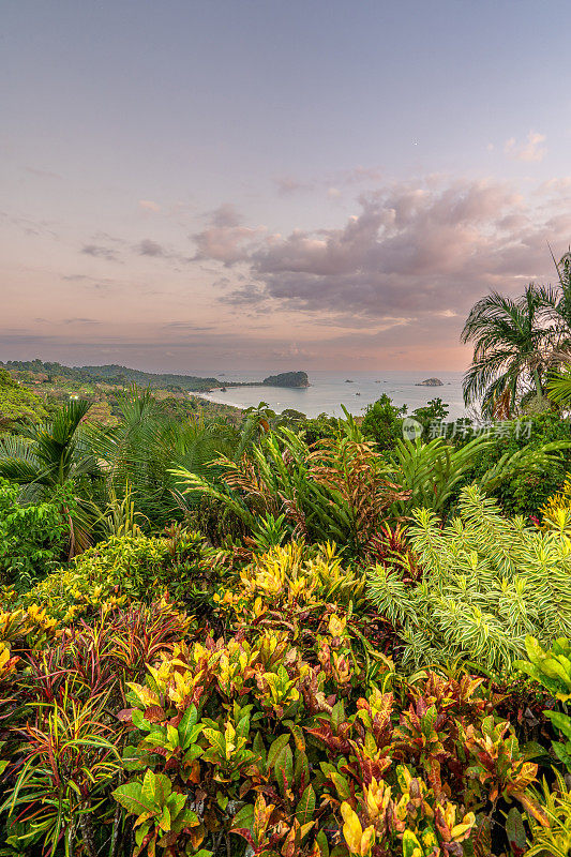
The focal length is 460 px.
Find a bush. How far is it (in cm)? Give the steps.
Pixel: (125, 573)
Edges: (25, 601), (218, 552)
Apparent span = √((218 − 25)² + (601 − 552)²) = 199 px
True span ≈ 146.5 cm
Depth = focal length × true span / apparent span = 460 × 146.5 / 199 = 338.6 cm
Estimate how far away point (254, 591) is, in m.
2.893
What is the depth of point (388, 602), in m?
2.669
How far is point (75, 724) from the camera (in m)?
2.180
